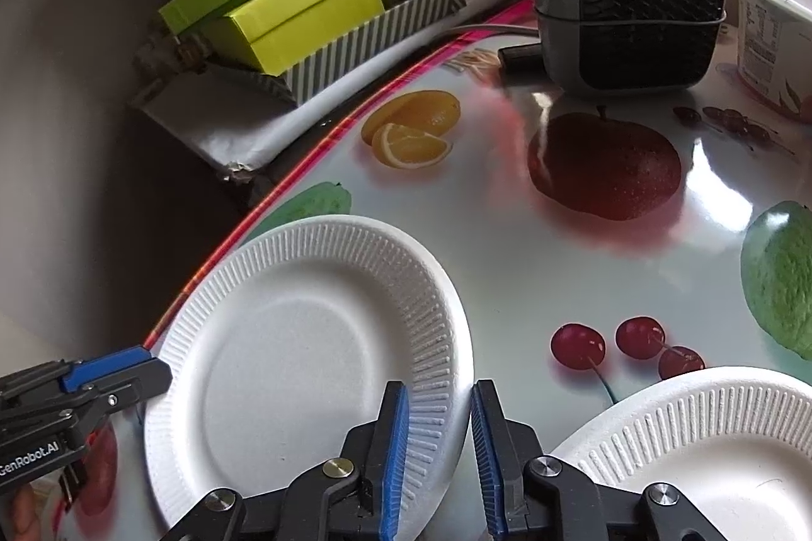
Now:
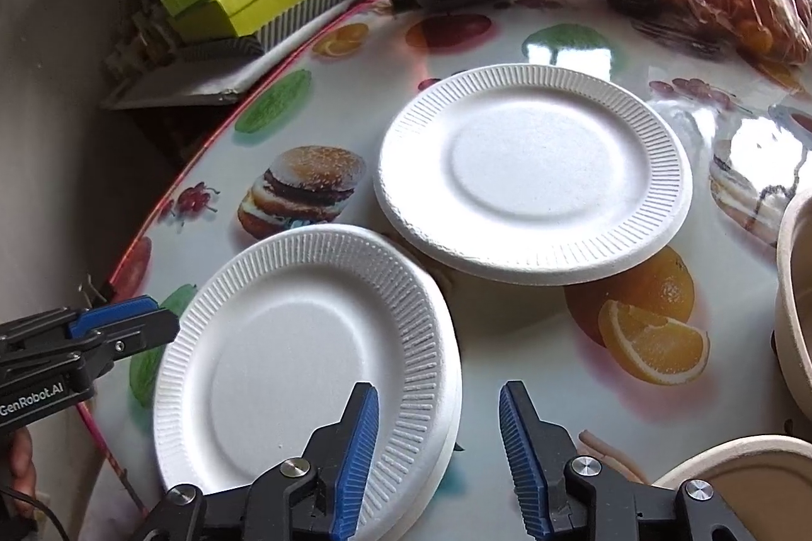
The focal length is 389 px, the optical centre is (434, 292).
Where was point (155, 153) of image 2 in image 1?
[191, 163]
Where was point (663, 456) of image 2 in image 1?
out of view
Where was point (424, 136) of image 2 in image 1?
out of view
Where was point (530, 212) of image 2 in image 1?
out of view
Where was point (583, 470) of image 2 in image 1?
on the gripper
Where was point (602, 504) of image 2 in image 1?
on the gripper
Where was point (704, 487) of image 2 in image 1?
on the gripper
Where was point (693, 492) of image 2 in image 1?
on the gripper
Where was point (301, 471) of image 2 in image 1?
on the gripper
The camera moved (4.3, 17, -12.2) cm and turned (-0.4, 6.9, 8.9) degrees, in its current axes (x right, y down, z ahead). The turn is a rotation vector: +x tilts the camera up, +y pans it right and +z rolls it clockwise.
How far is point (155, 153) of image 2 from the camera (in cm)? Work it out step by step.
In image 1: (191, 163)
Lens distortion: too large to triangulate
Depth ≈ 85.5 cm
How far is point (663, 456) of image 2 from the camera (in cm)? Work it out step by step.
In image 1: out of view, so can't triangulate
Depth ≈ 12.8 cm
